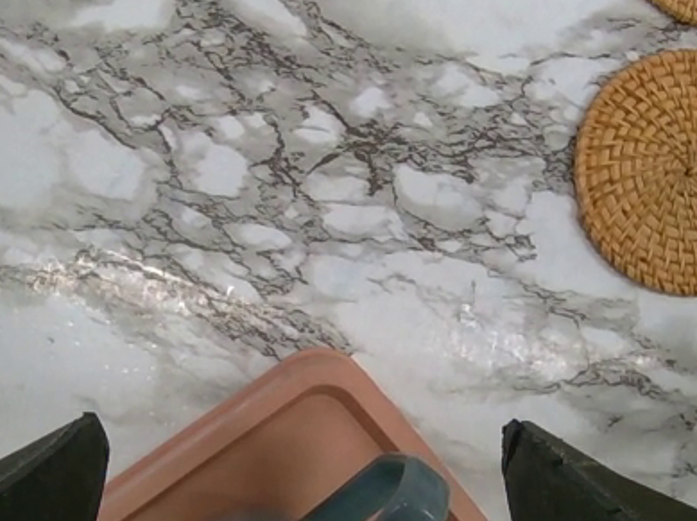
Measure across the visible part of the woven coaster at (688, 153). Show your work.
Actual size ~ 10.7 cm
Opposite edges: (689, 51), (689, 294)
Size in the image = 294 - 51 = 243 px
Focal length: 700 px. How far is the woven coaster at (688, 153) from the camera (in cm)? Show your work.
Depth = focal length * actual size / size in the image = 700 * 10.7 / 243 = 30.8 cm
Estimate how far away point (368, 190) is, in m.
0.292
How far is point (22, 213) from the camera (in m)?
0.276
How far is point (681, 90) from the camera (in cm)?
30.2
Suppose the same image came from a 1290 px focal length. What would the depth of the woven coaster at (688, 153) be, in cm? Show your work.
Depth = focal length * actual size / size in the image = 1290 * 10.7 / 243 = 56.8 cm
